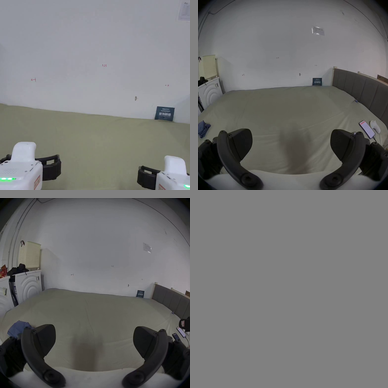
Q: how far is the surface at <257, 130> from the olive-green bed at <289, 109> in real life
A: about 28.8 cm
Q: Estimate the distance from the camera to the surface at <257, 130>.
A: about 35.4 cm
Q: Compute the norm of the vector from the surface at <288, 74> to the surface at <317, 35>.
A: about 83.7 cm
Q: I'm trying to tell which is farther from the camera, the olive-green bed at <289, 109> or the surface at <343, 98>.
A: the surface at <343, 98>
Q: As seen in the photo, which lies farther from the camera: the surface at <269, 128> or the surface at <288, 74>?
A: the surface at <288, 74>
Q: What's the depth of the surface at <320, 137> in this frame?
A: about 31.8 cm
